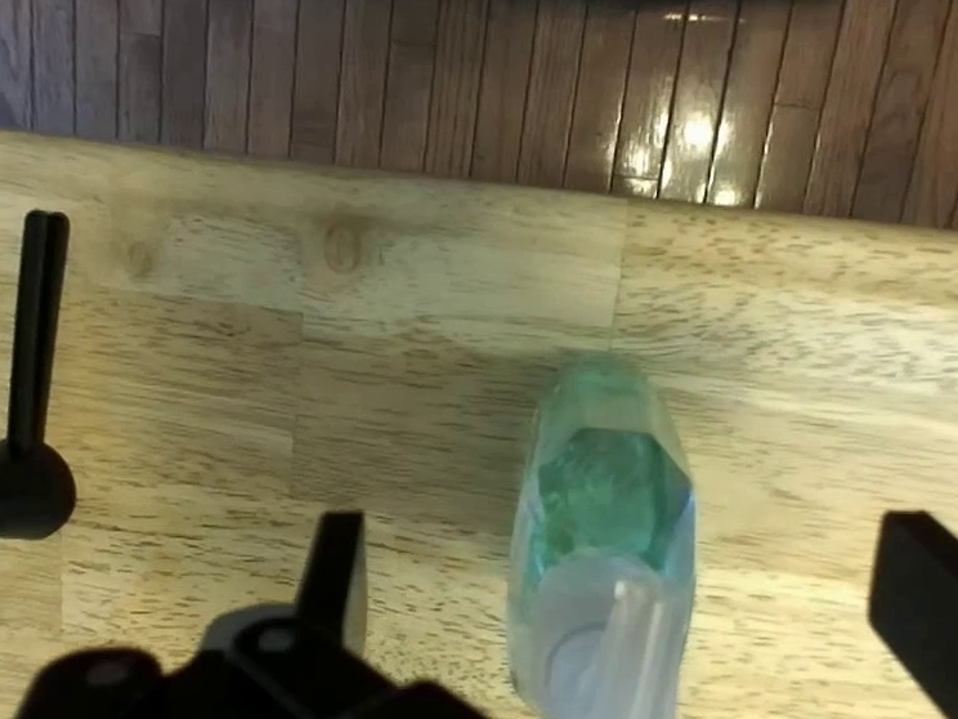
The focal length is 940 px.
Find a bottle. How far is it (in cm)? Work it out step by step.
Location: (607, 501)
Edges: (510, 553), (695, 564)
Size in the image = √((695 − 510)² + (564 − 553)²) = 185 px
Real size ≈ 3.7 cm
Depth = focal length × real size / size in the image = 940 × 3.7 / 185 = 18.8 cm
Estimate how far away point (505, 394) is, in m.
0.301
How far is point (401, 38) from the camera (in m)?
1.140
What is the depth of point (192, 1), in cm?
116.5
